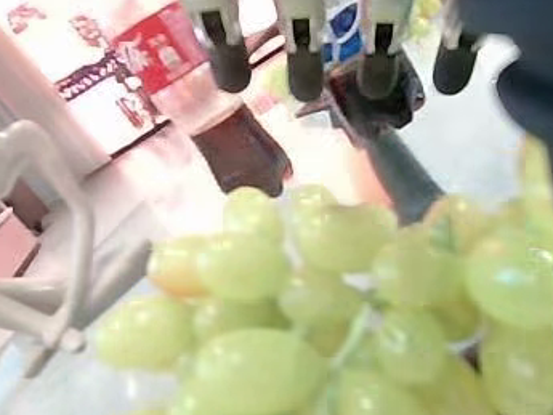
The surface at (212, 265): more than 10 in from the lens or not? No.
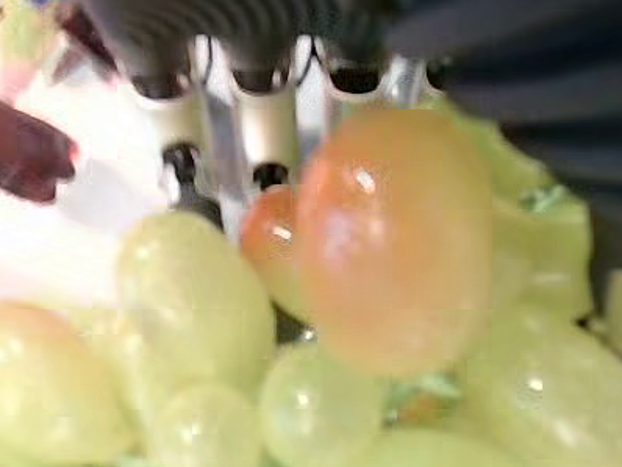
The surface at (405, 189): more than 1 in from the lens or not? Yes.
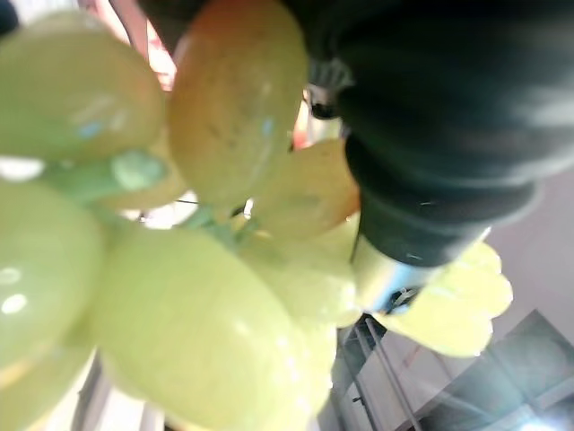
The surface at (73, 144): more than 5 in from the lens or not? No.
